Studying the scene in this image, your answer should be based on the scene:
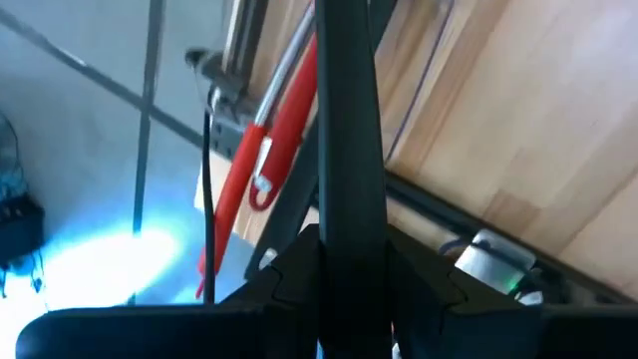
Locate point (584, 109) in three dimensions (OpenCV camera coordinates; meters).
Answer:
(0.198, -0.055, 0.240)

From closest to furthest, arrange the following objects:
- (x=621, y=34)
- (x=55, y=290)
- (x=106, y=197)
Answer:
(x=621, y=34)
(x=106, y=197)
(x=55, y=290)

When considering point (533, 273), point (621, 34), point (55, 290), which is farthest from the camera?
point (55, 290)

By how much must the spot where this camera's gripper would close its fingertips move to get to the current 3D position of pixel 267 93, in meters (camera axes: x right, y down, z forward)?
(-0.051, -0.086, 0.134)

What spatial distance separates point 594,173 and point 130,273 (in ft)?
8.545

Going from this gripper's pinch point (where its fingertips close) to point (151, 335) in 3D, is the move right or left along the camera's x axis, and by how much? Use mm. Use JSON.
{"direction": "left", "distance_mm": 29}

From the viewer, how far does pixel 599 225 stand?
259 millimetres

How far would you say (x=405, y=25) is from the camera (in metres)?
0.274

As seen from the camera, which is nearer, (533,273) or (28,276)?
(533,273)

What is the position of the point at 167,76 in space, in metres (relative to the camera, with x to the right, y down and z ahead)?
(-0.727, -0.500, 1.515)

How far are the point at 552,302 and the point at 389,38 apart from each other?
0.257m

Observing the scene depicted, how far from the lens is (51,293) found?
3.002 m

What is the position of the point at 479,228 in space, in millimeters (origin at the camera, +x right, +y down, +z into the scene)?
(141, 42, 287)

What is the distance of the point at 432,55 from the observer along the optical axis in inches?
10.75

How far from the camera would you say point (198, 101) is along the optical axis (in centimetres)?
147.4

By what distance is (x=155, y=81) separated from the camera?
5.129 ft

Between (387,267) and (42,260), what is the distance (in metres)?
3.747

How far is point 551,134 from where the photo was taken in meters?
0.254

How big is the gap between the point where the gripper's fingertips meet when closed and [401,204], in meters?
0.208

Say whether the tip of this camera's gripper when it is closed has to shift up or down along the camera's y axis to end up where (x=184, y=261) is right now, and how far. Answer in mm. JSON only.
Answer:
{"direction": "down", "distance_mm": 456}

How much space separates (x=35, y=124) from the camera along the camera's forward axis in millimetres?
2186

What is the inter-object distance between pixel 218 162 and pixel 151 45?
144.7 cm

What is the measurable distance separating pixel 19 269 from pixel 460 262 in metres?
3.903

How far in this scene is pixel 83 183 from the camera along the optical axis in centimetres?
215.1

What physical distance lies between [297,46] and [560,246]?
275 mm

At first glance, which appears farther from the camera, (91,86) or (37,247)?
(37,247)

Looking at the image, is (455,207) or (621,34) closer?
(621,34)
